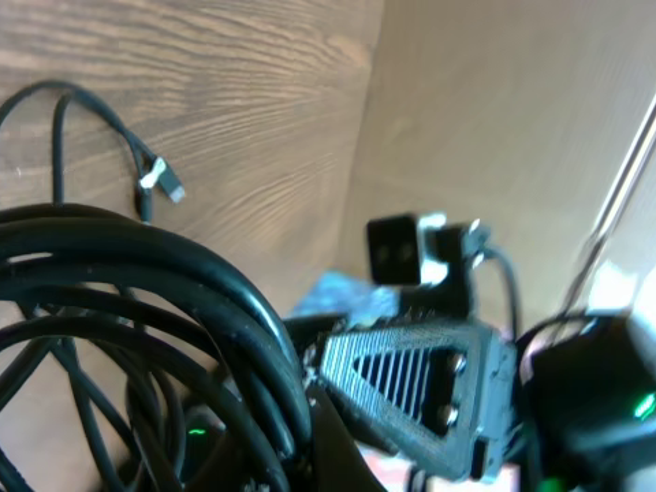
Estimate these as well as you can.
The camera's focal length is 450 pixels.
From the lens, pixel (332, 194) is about 78.6 cm away.
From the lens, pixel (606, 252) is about 77.7 cm away.
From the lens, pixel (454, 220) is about 84.1 cm away.
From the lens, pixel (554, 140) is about 74.2 cm away.
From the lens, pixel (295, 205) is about 62.3 cm away.
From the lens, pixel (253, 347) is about 6.7 cm away.
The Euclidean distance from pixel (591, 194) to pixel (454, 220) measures 21.7 cm.
